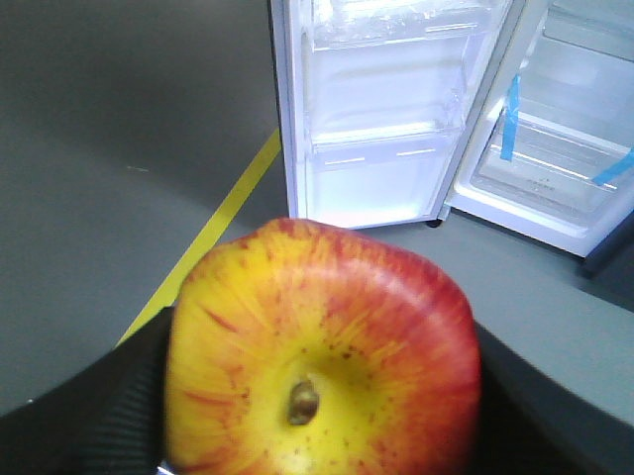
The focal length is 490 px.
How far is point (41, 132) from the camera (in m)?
1.528
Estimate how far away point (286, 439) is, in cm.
9.5
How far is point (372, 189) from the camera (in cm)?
112.0
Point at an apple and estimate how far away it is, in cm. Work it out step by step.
Location: (324, 355)
Endpoints: (169, 346), (477, 346)
Apparent size = 477 - 169 = 308 px
Actual size ~ 6.0 cm
Distance from the camera = focal length * actual size / apparent size = 490 * 6.0 / 308 = 9.5 cm
